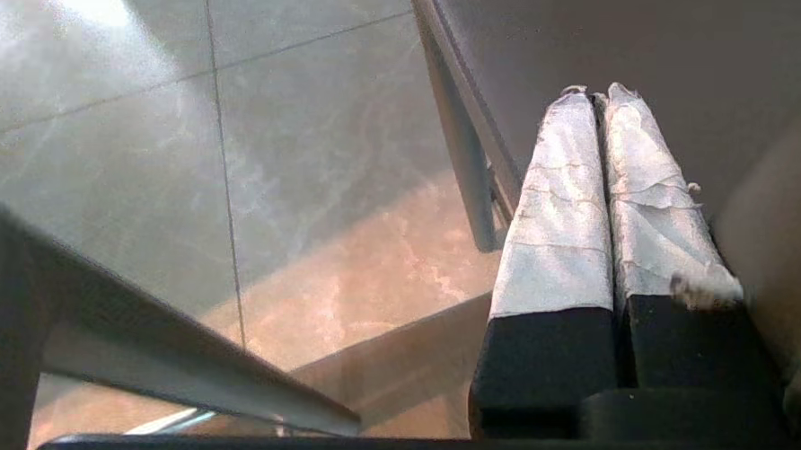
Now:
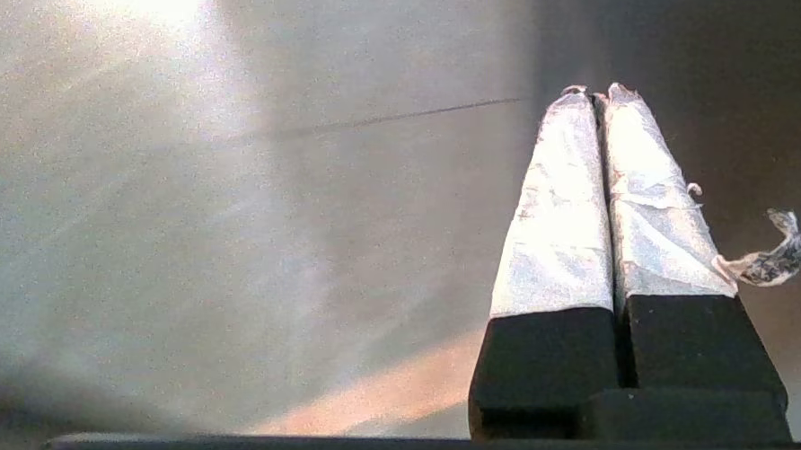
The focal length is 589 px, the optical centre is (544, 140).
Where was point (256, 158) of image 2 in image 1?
[174, 99]
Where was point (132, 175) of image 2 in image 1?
[55, 132]
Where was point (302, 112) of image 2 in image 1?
[211, 54]
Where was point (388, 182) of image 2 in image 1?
[302, 98]
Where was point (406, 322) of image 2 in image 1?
[337, 202]
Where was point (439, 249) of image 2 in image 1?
[357, 141]
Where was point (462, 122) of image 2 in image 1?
[363, 39]
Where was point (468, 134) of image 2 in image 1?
[370, 47]
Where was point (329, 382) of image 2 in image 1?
[275, 260]
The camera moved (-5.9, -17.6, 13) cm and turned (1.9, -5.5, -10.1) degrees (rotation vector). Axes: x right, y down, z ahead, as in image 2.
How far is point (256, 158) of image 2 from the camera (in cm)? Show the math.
In image 1: (174, 99)
Lens distortion: small
With the camera's turn undone = (174, 99) rotated by (-1.9, 5.5, 10.1) degrees = (260, 64)
Disparity in y = 64 - 158 = -94 px
Pixels from centre = 64 - 140 = -76 px
Depth = (focal length · move down - pixels from centre · move ahead) / disparity = (589 · (-17.6) - (-76) · 13) / (-94) = (-10366.4 - (-988)) / (-94) = -9378.4 / (-94) = 99.8 cm
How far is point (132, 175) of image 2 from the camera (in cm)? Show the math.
In image 1: (55, 132)
Lens distortion: too large to triangulate
Estimated depth ≈ 95.6 cm
